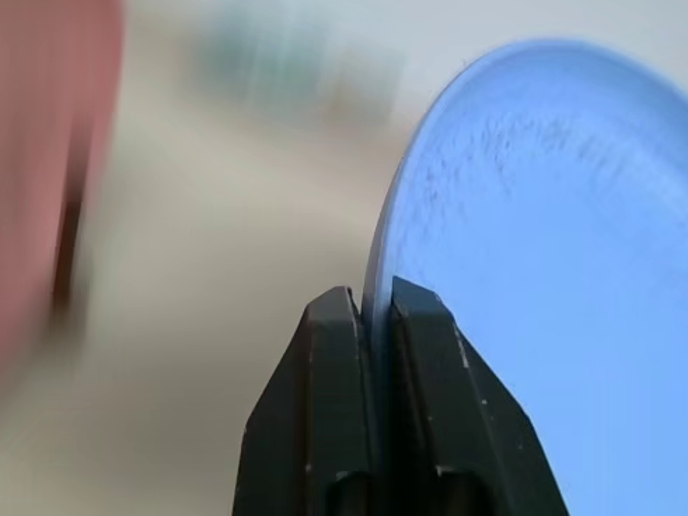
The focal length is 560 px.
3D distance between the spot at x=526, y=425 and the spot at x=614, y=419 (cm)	9.0
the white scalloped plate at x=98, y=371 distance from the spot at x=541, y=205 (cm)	Not visible
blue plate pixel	x=566, y=327
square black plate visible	No
